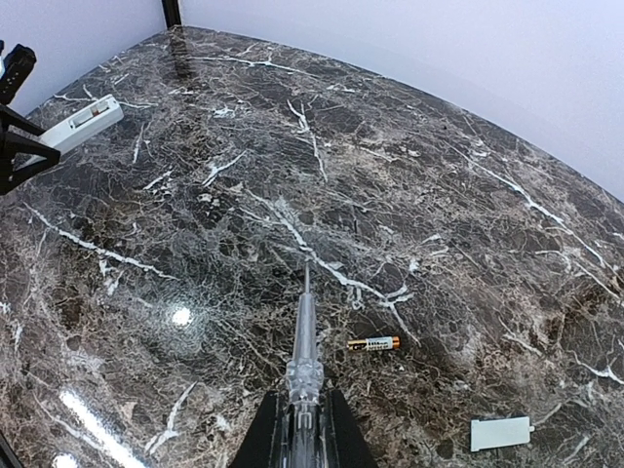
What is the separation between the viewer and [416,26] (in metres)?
0.45

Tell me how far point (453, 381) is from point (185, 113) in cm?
46.1

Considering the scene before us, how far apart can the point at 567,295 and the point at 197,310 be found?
0.38 m

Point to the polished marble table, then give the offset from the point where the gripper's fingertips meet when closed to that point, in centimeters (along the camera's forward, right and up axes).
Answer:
(439, 195), offset (26.5, 15.5, 9.7)

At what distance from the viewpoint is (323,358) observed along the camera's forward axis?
255mm

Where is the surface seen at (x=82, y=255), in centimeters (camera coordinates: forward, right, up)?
(29.9, -23.2, -2.2)

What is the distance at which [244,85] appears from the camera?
1.576 ft

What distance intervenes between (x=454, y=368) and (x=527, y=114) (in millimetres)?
430

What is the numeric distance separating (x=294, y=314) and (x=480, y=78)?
46.3cm

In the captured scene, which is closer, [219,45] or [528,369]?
[528,369]

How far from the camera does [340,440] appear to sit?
65 millimetres

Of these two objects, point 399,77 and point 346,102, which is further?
point 399,77

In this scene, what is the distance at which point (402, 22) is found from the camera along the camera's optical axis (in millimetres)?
455

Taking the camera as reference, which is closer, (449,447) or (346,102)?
(449,447)

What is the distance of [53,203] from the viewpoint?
340 mm

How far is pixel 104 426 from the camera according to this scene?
20.8cm

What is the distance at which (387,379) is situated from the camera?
244mm

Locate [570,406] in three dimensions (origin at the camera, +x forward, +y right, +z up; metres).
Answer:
(0.218, 0.255, -0.163)
